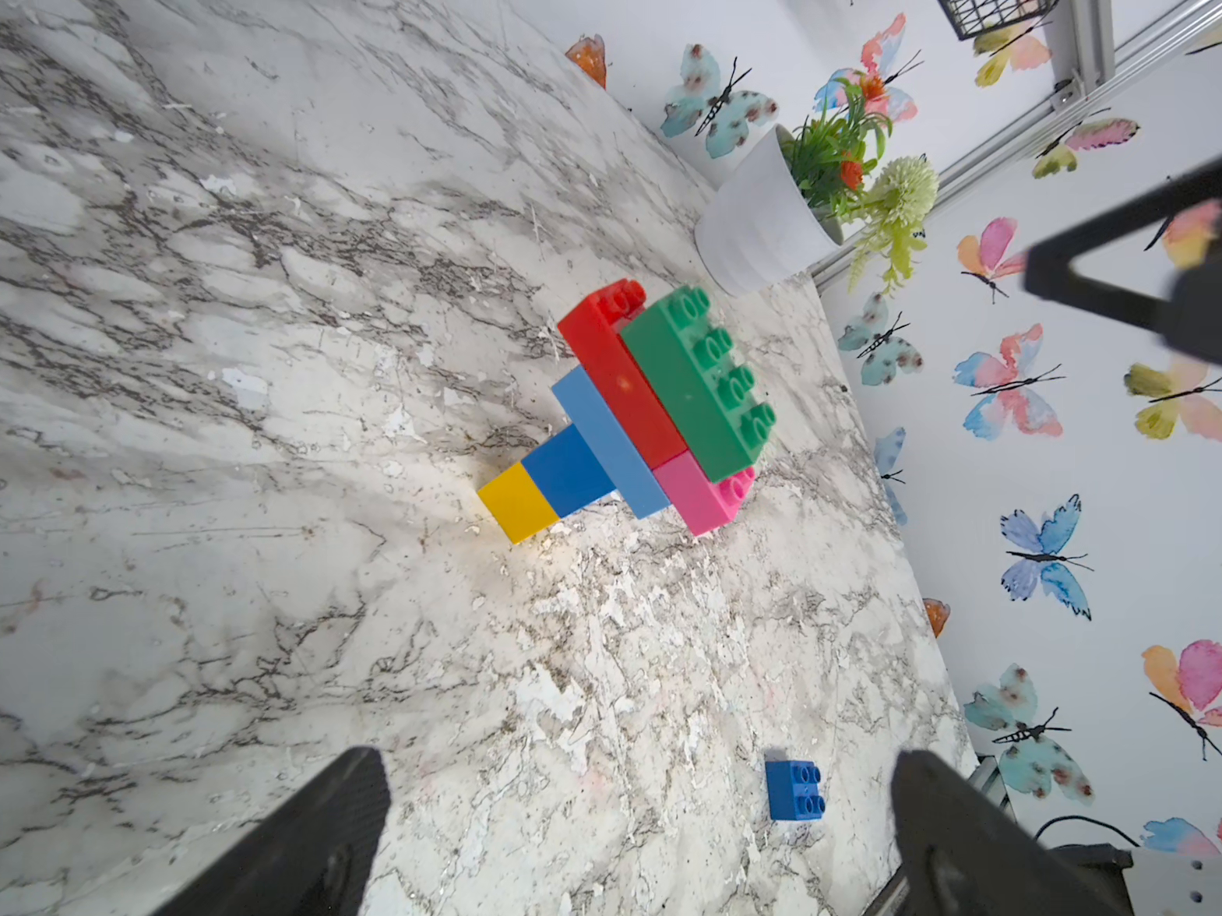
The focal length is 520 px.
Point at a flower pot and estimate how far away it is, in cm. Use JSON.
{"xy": [752, 223], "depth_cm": 50.3}
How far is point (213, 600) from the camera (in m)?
0.17
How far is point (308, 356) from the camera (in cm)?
22.3
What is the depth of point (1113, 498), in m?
0.64
